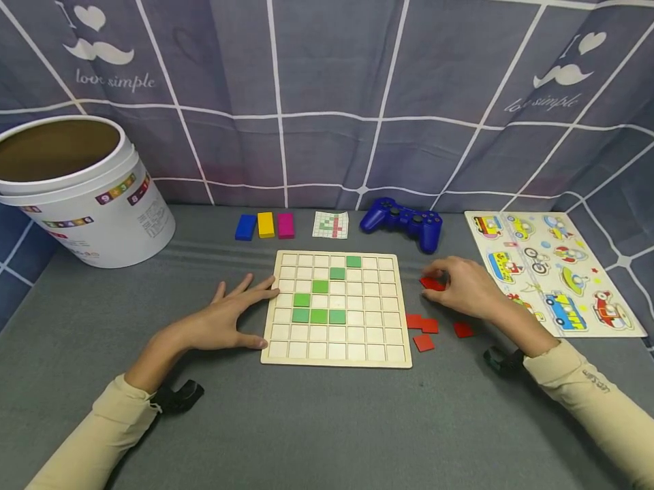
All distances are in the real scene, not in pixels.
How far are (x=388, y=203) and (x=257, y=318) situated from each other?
34.7cm

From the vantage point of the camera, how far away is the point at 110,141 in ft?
1.559

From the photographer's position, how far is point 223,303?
0.448 meters

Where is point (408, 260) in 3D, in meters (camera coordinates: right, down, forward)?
(0.152, 0.032, 0.586)

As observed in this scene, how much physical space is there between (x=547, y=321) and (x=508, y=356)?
139mm

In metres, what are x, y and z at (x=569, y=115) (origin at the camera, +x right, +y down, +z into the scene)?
(0.373, -0.222, 0.482)

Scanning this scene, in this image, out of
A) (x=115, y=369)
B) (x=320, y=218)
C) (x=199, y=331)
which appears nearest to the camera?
(x=199, y=331)

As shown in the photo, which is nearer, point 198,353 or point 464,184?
point 198,353

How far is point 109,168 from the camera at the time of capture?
0.421 meters

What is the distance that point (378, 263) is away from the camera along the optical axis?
0.580 meters

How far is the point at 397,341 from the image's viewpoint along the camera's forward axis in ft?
1.595

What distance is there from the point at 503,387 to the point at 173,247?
0.593 meters

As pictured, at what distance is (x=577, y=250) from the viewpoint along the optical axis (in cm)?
61.3

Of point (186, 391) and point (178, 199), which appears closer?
point (186, 391)

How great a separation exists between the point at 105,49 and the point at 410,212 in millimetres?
539

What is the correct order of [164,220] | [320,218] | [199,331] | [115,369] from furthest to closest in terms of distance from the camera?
[320,218] → [164,220] → [115,369] → [199,331]

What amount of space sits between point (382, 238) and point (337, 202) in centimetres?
12.6

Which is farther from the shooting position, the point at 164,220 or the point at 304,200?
the point at 304,200

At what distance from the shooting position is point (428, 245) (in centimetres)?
59.6

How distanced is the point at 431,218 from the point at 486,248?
0.418 ft

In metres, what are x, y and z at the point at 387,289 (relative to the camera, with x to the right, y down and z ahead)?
(0.104, 0.086, 0.544)

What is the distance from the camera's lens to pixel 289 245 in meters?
0.593

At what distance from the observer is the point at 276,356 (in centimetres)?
46.3
